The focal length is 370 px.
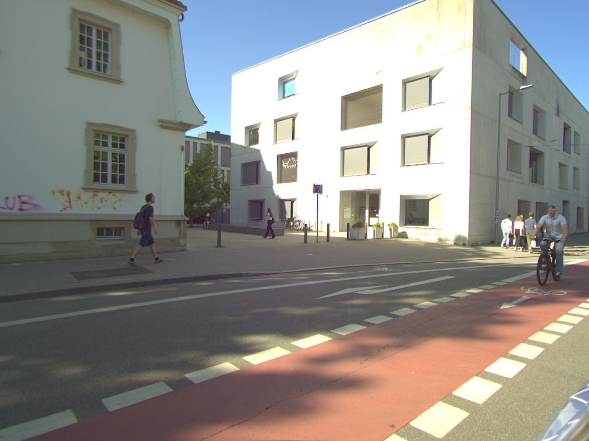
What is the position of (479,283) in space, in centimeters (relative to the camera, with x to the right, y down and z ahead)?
(418, 138, 836)

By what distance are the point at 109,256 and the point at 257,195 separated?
23306 mm

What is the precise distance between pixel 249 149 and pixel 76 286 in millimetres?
28647

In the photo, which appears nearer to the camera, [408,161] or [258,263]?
[258,263]

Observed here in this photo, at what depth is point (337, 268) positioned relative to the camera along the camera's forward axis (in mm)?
10911

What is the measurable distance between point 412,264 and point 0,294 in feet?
34.9

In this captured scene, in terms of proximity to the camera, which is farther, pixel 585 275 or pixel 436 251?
pixel 436 251

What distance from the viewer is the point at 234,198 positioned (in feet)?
120

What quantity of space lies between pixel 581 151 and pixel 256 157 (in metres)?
31.2

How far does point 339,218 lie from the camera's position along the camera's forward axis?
86.2ft

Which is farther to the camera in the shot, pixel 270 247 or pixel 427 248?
pixel 427 248

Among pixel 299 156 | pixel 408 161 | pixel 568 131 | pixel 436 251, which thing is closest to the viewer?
pixel 436 251

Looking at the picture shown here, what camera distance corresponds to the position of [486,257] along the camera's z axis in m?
15.0

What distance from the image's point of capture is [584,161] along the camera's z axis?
3637 cm

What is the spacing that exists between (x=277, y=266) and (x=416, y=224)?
16031mm

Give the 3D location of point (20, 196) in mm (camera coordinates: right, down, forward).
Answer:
(-7291, -633, 9637)

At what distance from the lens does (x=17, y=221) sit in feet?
31.2

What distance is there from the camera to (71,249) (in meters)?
10.4

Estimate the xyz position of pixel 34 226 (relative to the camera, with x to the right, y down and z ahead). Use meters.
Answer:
(-7.01, 0.15, 9.77)

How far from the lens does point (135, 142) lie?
11.5 m

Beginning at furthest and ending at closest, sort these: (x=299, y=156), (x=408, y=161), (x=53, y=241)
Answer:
(x=299, y=156) > (x=408, y=161) > (x=53, y=241)

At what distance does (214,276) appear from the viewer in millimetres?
8997

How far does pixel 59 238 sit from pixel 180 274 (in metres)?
4.20
